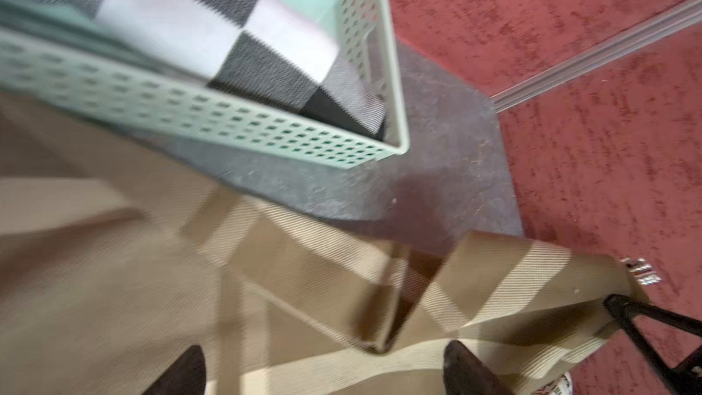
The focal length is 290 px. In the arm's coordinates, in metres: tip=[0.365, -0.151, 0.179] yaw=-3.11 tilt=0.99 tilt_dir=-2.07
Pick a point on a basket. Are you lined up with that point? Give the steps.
Basket: pixel (35, 48)
Where the gripper would land, going straight down: (193, 326)
Error right in the picture ≈ -0.112 m
Error up in the picture ≈ 0.130 m
Picture right, in the arm's axes = (cos(yaw), sin(yaw)) = (cos(-3.11), sin(-3.11)) = (-1.000, -0.032)
Picture up, in the arm's axes = (-sin(yaw), cos(yaw)) = (0.032, -1.000)
Move = error right · picture right + error up · picture up = -0.112 · (-1.000, -0.032) + 0.130 · (0.032, -1.000) = (0.116, -0.126) m
Goal = tip + move = (0.365, -0.151) + (0.116, -0.126) = (0.481, -0.277) m
Distance to move = √(0.116² + (-0.126)²) = 0.171 m
Lined up (within 0.02 m)? 0.171 ≥ 0.02, so no
